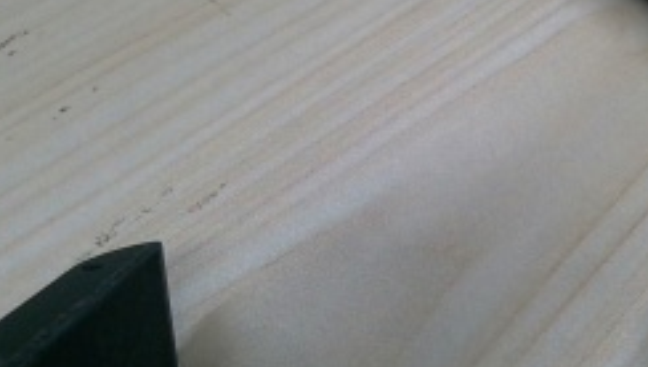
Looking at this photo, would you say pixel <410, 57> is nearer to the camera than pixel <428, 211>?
no
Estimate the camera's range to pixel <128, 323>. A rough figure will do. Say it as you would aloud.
seventy-seven millimetres
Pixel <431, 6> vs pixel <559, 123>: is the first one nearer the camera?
no
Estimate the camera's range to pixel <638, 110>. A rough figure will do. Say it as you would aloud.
one hundred sixteen millimetres
